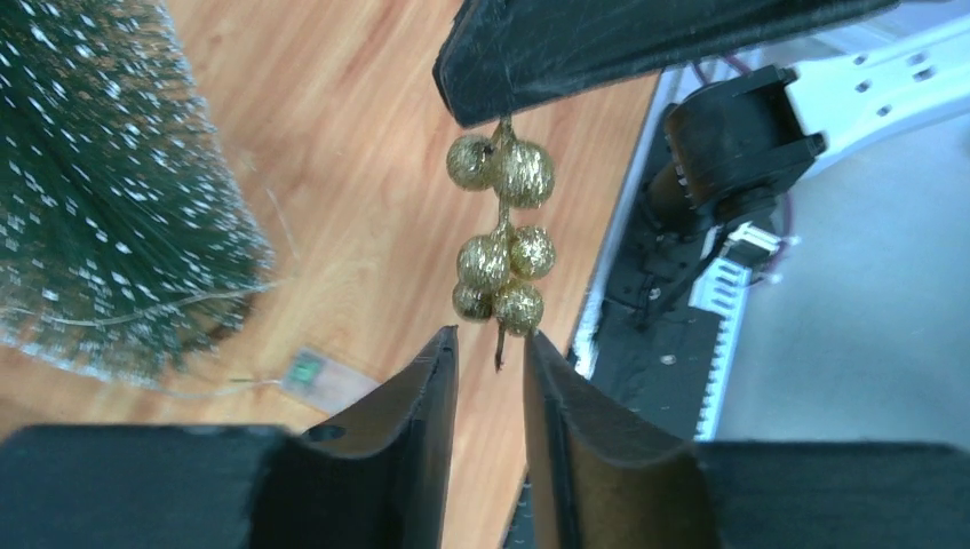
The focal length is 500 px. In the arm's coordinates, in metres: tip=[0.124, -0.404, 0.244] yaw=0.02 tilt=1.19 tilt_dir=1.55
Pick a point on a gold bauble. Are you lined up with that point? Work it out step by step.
Gold bauble: at (516, 305)
Where the gripper would land if it went straight down: (489, 336)
Gap right in the image ≈ 0.002 m
Gap up in the image ≈ 0.001 m
Image right, in the arm's axes = (cos(yaw), sin(yaw)) = (cos(0.02), sin(0.02)) = (1.000, 0.020)
Image up, in the arm's axes = (-sin(yaw), cos(yaw)) = (-0.020, 1.000)
Move = gap right · image right + gap up · image up = 0.002 · (1.000, 0.020) + 0.001 · (-0.020, 1.000) = (0.002, 0.001) m
New position = tip + move = (0.124, -0.404) + (0.002, 0.001) = (0.126, -0.403) m
Length of the move = √(0.002² + 0.001²) = 0.002 m
Lined up (within 0.02 m)? 0.002 < 0.02, so yes
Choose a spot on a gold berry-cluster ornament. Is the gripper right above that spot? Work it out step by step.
Gold berry-cluster ornament: at (507, 257)
Where the gripper would land if it went straight down: (489, 336)
Gap right in the image ≈ -0.001 m
Gap up in the image ≈ 0.012 m
Image right, in the arm's axes = (cos(yaw), sin(yaw)) = (cos(0.02), sin(0.02)) = (1.000, 0.020)
Image up, in the arm's axes = (-sin(yaw), cos(yaw)) = (-0.020, 1.000)
Move = gap right · image right + gap up · image up = -0.001 · (1.000, 0.020) + 0.012 · (-0.020, 1.000) = (-0.001, 0.012) m
New position = tip + move = (0.124, -0.404) + (-0.001, 0.012) = (0.123, -0.392) m
Length of the move = √((-0.001)² + 0.012²) = 0.012 m
Lined up (within 0.02 m)? 0.012 < 0.02, so yes
